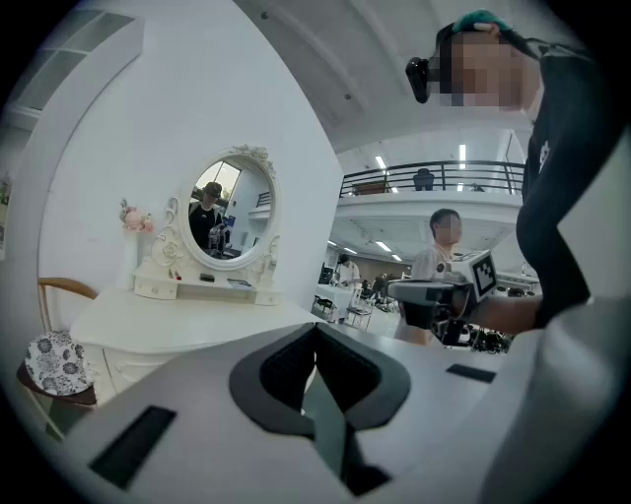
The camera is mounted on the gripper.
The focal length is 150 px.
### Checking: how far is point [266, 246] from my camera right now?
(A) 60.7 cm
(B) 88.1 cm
(B)

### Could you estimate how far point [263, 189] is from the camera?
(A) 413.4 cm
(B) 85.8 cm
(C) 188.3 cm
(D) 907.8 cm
(B)

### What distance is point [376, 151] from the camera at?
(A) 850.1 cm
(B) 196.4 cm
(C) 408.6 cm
(C)

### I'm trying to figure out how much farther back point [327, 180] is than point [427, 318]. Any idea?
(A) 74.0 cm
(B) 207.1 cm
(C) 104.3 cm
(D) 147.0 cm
(C)

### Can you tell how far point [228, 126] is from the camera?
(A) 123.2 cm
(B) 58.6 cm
(B)

